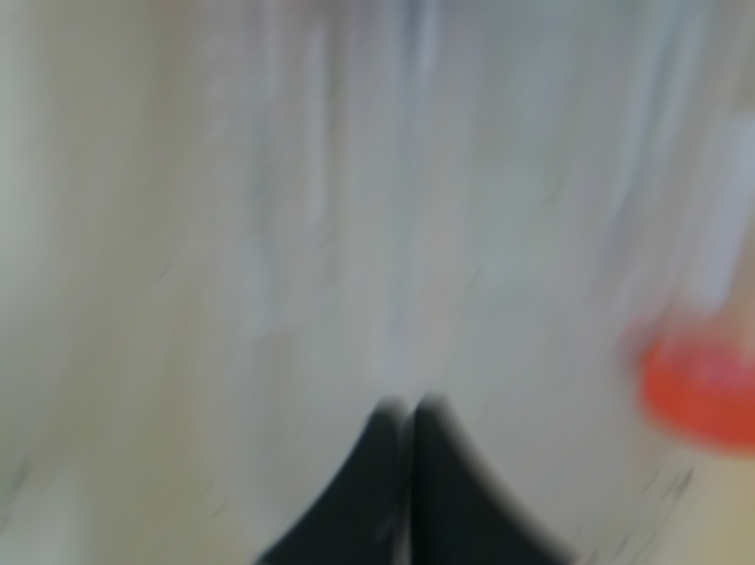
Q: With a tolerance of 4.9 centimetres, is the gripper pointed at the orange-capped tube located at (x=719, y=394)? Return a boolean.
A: False
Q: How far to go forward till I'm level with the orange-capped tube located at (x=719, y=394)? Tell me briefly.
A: Close to 3.0 centimetres.
